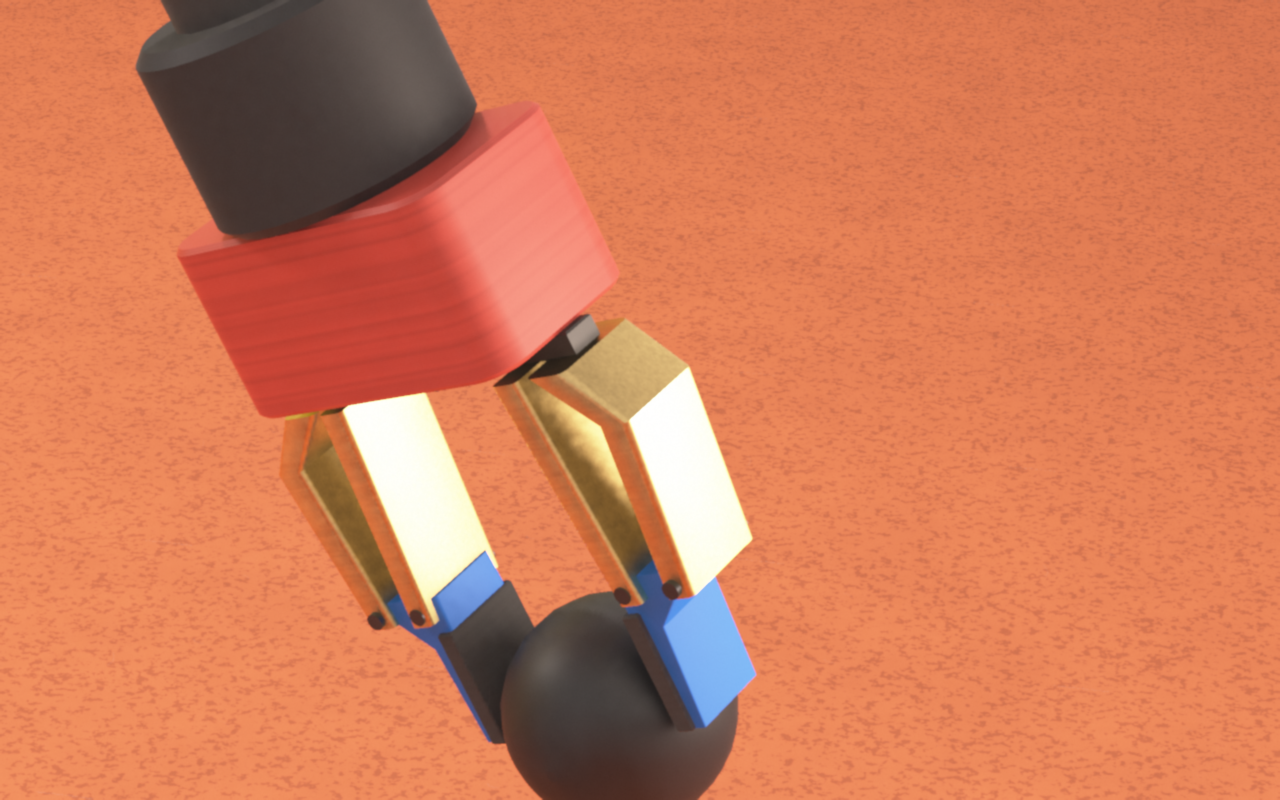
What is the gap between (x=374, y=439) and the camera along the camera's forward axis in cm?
84.6

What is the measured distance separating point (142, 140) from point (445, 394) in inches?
21.86

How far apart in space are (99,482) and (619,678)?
0.980m

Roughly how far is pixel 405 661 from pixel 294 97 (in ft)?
2.683

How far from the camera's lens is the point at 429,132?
31.07 inches

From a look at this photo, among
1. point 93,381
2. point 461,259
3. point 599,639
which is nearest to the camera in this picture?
point 461,259

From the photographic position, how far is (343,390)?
81.4 cm

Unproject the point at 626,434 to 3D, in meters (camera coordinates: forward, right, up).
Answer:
(0.788, -0.003, -0.008)

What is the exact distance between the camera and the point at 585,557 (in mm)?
1695

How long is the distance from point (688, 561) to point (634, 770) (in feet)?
0.196

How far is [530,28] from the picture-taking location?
8.946ft

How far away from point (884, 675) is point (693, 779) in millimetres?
736

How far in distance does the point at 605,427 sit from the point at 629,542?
35 millimetres

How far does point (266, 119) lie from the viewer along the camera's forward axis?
2.552ft

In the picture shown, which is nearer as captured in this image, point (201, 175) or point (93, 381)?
point (201, 175)

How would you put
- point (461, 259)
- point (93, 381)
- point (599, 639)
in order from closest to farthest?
1. point (461, 259)
2. point (599, 639)
3. point (93, 381)

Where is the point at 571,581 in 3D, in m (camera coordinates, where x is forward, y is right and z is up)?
(1.666, -0.032, -0.084)

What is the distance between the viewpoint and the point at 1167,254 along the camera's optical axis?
2194mm

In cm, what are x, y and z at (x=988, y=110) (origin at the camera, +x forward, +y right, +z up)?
(252.1, 24.4, 20.3)

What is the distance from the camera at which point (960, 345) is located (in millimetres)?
2015

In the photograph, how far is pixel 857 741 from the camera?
4.935ft

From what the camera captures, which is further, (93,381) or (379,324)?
(93,381)
